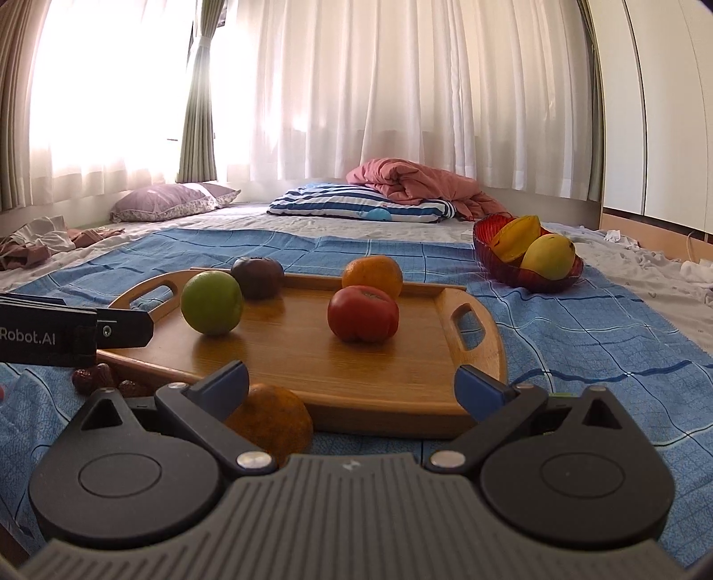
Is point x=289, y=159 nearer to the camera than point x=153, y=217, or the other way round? That's point x=153, y=217.
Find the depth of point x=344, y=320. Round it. Point x=344, y=320 sits about 0.3 meters away.
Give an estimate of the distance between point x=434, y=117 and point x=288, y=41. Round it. roughly 0.9 meters
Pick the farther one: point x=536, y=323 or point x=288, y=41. It would be point x=288, y=41.
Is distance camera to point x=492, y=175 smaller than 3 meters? yes
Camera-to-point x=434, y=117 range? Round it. It's roughly 1.6 meters from the lens.
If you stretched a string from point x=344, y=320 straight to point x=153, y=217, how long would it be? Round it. Approximately 1.2 meters.
